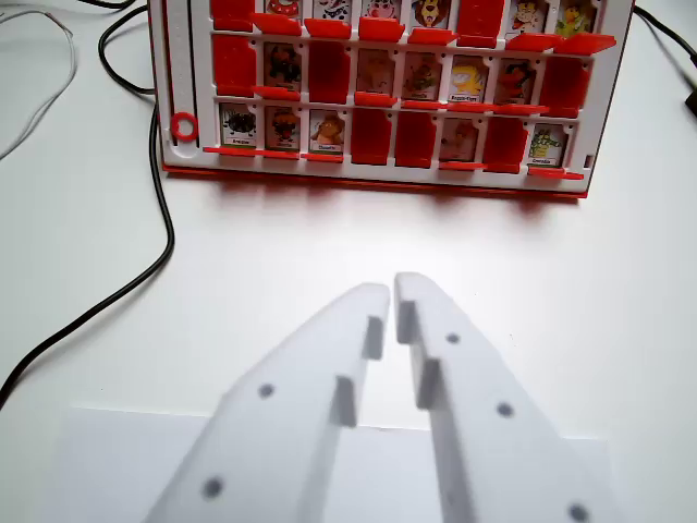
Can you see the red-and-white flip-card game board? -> Yes
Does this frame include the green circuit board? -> No
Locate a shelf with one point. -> Not visible
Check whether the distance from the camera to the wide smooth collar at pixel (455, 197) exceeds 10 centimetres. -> Not in view
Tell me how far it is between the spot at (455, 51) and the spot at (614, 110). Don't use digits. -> Seventeen centimetres
